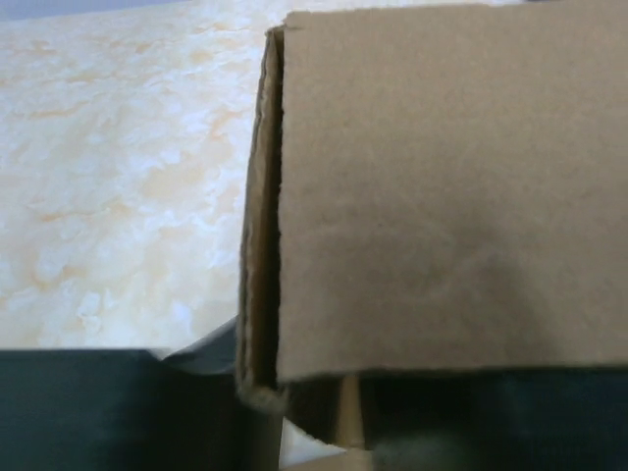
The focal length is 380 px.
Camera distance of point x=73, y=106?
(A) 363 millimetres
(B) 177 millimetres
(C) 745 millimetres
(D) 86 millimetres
A
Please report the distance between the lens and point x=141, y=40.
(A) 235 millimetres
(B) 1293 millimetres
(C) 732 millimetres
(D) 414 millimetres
D
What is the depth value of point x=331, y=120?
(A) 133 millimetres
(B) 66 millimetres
B
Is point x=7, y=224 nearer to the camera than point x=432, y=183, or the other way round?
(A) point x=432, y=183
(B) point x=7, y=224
A
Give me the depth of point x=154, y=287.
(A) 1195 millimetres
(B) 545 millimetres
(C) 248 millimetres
C
